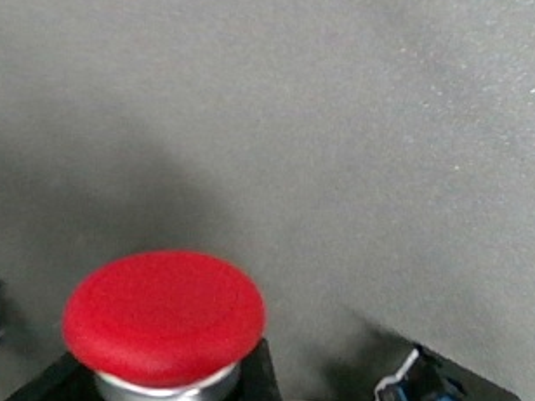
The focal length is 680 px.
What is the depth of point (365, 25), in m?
0.15
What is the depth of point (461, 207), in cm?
15.7
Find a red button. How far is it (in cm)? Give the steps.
Location: (158, 318)
Endpoints: (63, 318), (263, 318)
Apparent size = 263 − 63 = 200 px
True size ≈ 3.8 cm
Distance from the camera = focal length × true size ÷ apparent size = 680 × 3.8 ÷ 200 = 12.9 cm
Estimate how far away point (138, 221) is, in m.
0.16
